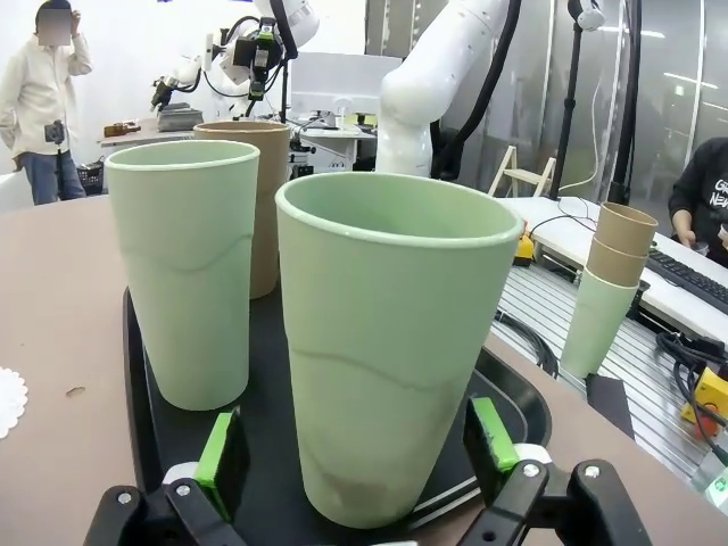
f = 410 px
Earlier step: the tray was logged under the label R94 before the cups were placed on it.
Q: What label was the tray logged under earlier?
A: The tray was logged under the label R94.
Q: distance camera the mint cup @ (393, 364)
(in centimeters) Reply in plain English.
A: 12.5 cm or so.
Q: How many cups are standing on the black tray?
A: There are three cups on the tray.
Q: The point at (166, 237) is less than 8 cm from camera, true? Yes or no?
A: no
Q: What's the distance to the point at (399, 473) from the camera position (centimeters)? Reply in plain English.
A: 16.1 cm.
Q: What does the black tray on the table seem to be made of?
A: Probably plastic
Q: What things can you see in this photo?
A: I can see green and brown cups, a black tray, white robot arms, a keyboard, cables, a wooden stand and two people.
